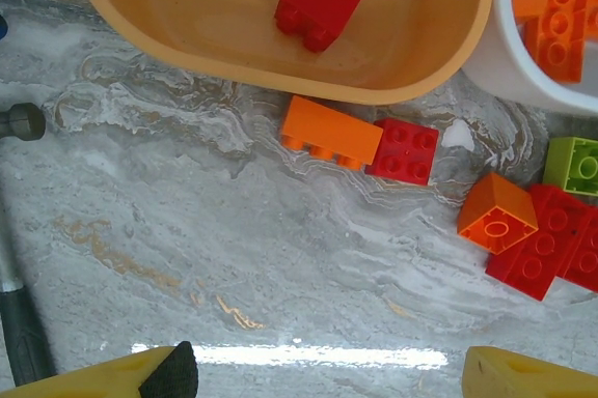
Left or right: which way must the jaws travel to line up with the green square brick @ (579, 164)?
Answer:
Right, judging by the image.
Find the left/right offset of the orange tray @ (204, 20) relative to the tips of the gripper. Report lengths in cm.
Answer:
Just about 6.2 centimetres to the left.
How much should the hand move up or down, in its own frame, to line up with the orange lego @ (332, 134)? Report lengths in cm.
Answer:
Go 2.3 centimetres up.
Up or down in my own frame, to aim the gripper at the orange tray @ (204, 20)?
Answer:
Move the gripper up.
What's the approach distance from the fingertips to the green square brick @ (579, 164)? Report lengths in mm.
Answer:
About 158 millimetres.
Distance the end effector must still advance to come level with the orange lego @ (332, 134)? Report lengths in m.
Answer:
0.128 metres ahead.
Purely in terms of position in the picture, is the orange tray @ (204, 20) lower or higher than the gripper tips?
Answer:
The orange tray @ (204, 20) is higher in the picture.
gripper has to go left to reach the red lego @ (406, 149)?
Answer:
No
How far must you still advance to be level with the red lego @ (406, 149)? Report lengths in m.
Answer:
0.146 metres more.
